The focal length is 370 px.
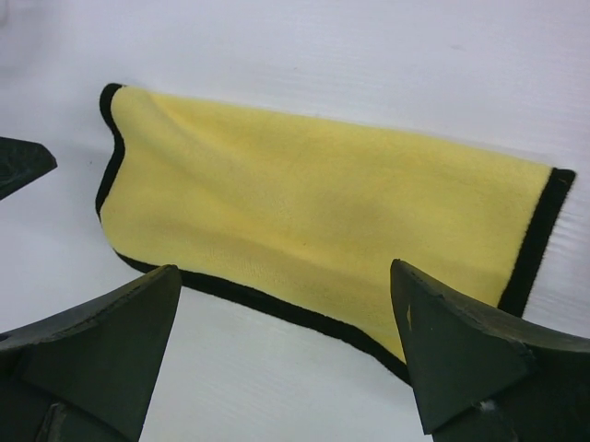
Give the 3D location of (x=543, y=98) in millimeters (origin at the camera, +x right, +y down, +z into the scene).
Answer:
(132, -67, 192)

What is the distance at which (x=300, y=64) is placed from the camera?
9.31 inches

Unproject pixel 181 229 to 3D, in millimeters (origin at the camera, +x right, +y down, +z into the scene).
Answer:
(-87, 5, 273)

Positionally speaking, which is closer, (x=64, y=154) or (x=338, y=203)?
(x=338, y=203)

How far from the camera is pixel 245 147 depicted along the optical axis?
0.252 m

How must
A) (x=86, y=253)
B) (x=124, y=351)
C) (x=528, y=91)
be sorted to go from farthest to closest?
(x=86, y=253)
(x=528, y=91)
(x=124, y=351)

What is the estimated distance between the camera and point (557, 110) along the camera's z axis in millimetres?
190

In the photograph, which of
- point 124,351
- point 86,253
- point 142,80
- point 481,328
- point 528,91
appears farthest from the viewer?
point 86,253

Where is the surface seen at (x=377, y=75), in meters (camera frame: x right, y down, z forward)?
(0.049, -0.091, 0.221)

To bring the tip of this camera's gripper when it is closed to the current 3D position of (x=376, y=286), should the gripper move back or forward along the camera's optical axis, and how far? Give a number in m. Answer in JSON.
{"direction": "forward", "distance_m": 0.074}

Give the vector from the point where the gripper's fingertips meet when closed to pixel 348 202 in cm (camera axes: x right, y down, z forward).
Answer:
(3.8, -3.3, 7.8)

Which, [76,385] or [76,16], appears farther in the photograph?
[76,16]

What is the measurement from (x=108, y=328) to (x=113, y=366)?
0.037 ft

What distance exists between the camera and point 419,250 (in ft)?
0.704

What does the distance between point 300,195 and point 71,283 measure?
0.224 metres

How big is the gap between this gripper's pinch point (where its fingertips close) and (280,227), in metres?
0.097

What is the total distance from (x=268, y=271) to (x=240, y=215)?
0.044m

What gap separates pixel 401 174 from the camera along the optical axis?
215 millimetres

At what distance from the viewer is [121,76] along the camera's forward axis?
0.940 feet

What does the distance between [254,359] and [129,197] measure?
15.9 cm

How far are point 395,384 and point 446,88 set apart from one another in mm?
180

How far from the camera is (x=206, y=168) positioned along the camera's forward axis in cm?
26.4

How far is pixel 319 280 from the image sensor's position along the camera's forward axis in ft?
0.770

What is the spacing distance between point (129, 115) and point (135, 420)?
0.798 ft

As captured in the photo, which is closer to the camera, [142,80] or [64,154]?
[142,80]

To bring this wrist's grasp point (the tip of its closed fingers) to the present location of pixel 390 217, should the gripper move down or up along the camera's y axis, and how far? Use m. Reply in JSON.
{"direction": "up", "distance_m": 0.023}

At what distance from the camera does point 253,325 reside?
0.842 ft
